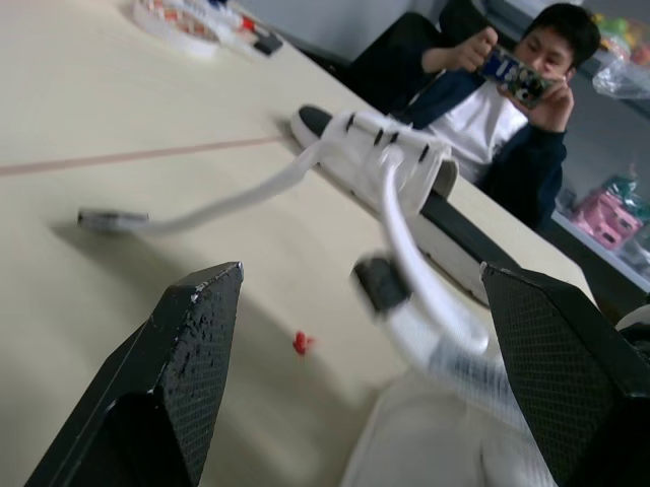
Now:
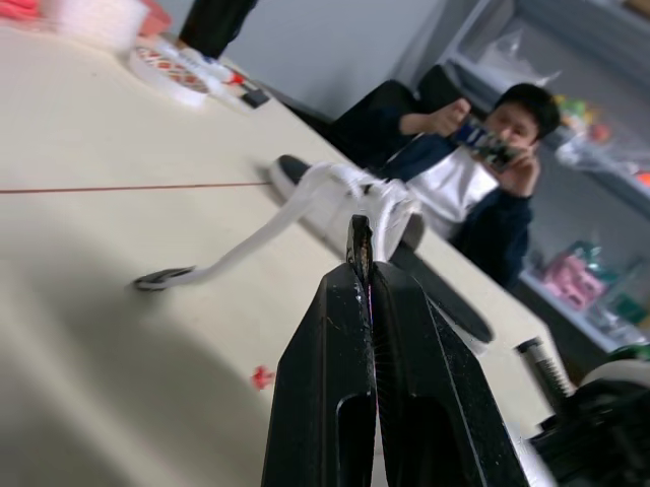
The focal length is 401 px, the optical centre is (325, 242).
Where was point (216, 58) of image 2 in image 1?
[224, 2]
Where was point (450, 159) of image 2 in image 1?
[476, 96]
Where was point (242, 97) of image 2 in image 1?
[254, 45]
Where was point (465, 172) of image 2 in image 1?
[492, 110]
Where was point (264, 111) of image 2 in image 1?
[279, 57]
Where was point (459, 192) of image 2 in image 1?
[486, 131]
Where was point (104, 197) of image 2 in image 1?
[125, 166]
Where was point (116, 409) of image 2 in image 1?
hidden
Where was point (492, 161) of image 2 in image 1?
[522, 96]
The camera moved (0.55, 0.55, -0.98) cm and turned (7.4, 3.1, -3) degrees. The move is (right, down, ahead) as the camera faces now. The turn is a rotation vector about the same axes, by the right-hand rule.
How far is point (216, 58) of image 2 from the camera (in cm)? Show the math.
Match in image 1: (224, 2)
Lens distortion: small
Without the rotation = (224, 2) rotated by (-7.4, -3.1, 3) degrees = (219, 60)
Shift in x = 219 - 216 = 3 px, too small to triangulate
Depth ≈ 57.6 cm
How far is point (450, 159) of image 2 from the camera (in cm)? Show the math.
Match in image 1: (476, 96)
Lens distortion: small
Without the rotation = (476, 96) rotated by (-7.4, -3.1, 3) degrees = (452, 161)
Shift in x = 452 - 450 = 2 px, too small to triangulate
Depth ≈ 115.1 cm
